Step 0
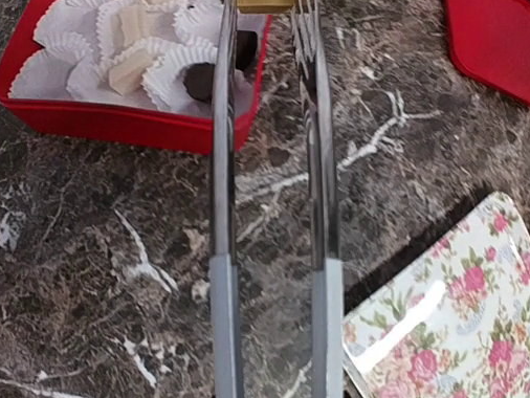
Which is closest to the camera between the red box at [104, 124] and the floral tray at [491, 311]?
The red box.
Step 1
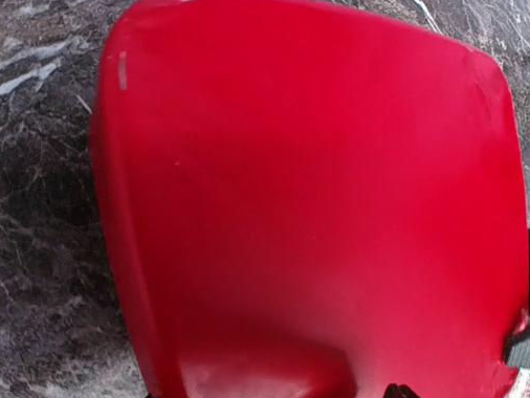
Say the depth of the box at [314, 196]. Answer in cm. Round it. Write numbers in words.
Nine centimetres.
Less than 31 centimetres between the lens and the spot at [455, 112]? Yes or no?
Yes.
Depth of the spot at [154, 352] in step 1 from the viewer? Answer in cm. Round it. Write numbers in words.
Seven centimetres.
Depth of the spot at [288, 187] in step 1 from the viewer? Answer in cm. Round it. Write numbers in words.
Nine centimetres.
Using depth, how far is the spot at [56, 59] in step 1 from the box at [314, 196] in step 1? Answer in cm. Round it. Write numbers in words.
Ten centimetres.
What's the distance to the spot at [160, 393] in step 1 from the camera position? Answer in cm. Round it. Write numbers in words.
Seven centimetres.
